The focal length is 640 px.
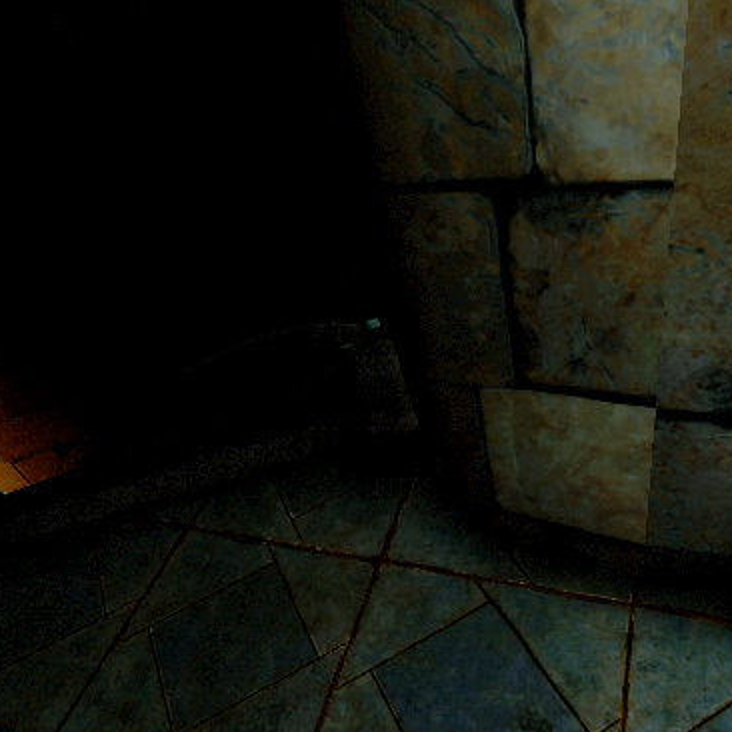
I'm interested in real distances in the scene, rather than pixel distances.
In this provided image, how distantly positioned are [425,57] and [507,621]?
5.83 feet

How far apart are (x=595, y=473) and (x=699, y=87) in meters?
1.15

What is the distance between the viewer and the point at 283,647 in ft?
7.61

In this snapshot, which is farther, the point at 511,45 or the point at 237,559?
the point at 237,559

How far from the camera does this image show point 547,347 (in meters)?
1.69

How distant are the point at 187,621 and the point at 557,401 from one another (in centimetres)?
170

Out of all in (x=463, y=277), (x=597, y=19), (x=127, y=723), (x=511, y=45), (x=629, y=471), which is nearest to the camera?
(x=597, y=19)

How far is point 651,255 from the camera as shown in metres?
1.38

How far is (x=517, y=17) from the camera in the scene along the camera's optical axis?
122 centimetres

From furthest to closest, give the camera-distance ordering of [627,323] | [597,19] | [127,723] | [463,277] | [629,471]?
[127,723] → [629,471] → [463,277] → [627,323] → [597,19]

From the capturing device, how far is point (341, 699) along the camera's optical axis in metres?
2.12

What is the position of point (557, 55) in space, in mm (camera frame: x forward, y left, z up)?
(1223, -366, 585)

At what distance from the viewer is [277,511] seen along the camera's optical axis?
284 cm

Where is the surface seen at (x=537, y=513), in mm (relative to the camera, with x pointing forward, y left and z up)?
(2199, -610, -523)

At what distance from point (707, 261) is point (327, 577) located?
1.80m

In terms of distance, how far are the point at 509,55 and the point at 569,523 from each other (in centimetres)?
151

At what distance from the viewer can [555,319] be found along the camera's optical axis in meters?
1.62

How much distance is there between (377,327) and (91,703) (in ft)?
6.89

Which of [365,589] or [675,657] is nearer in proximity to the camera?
[675,657]

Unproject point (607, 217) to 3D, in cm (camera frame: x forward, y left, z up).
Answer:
(138, -53, 32)

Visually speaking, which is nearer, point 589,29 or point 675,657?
point 589,29

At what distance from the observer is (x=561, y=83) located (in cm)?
125

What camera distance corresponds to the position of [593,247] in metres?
1.44
